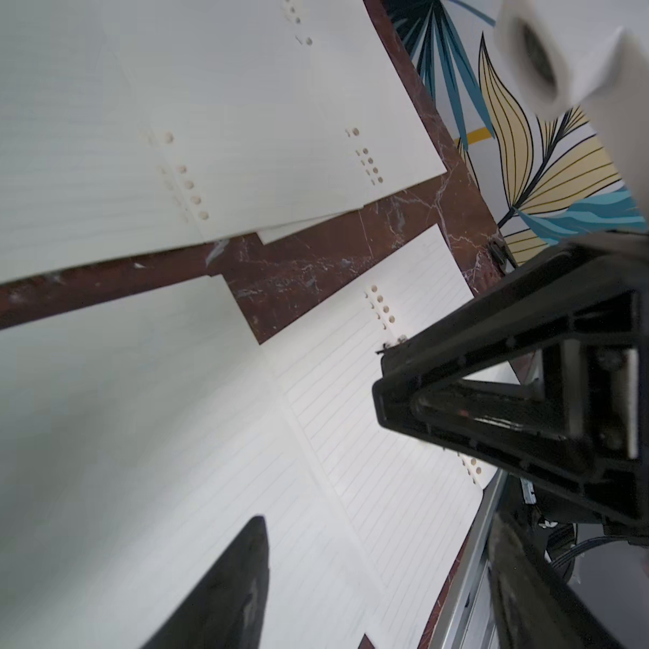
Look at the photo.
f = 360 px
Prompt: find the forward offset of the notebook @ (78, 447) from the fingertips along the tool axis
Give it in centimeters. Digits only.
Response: 5

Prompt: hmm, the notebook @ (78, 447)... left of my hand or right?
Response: left

